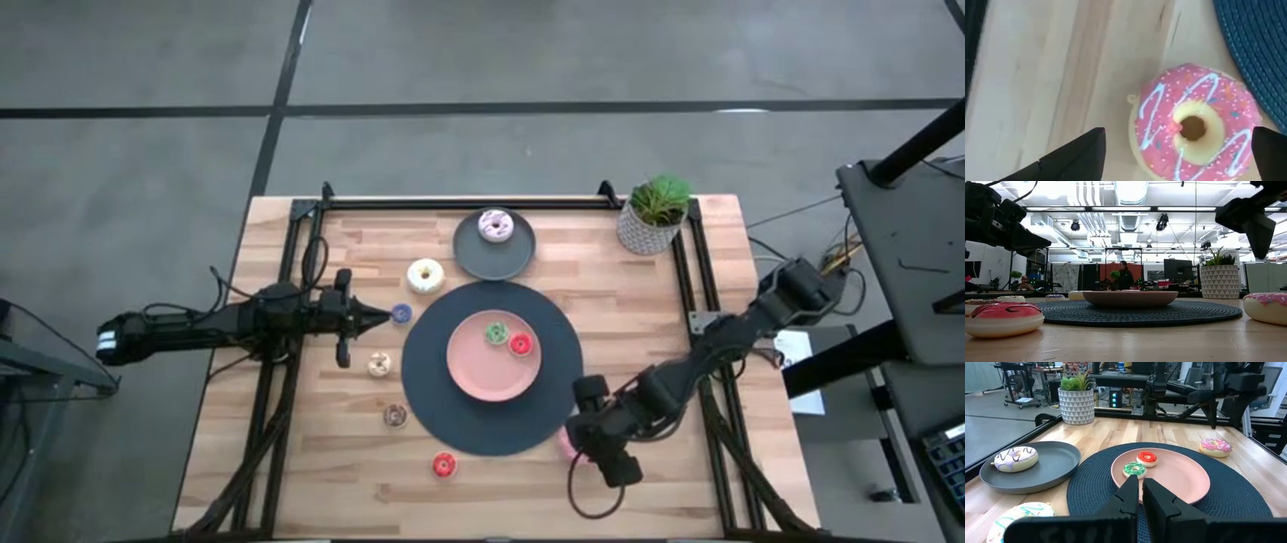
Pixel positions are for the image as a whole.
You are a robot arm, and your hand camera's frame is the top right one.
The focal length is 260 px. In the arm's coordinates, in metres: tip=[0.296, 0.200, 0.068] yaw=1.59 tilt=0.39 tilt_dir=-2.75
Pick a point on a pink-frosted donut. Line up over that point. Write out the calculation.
Pink-frosted donut: pixel (1191, 128)
Where the gripper would land: (1190, 126)
Gap right in the picture ≈ 0.001 m
Gap up in the picture ≈ -0.002 m
Picture right, in the arm's axes = (cos(yaw), sin(yaw)) = (cos(1.59), sin(1.59)) = (-0.019, 1.000)
Picture up, in the arm's axes = (-sin(yaw), cos(yaw)) = (-1.000, -0.019)
Move = gap right × picture right + gap up × picture up = 0.001 × (-0.019, 1.000) + (-0.002) × (-1.000, -0.019) = (0.002, 0.001) m
New position = tip + move = (0.296, 0.200) + (0.002, 0.001) = (0.298, 0.201) m
Length of the move = √(0.002² + 0.001²) = 0.002 m
Lined up before moving (within 0.02 m)? 0.002 < 0.02, so yes
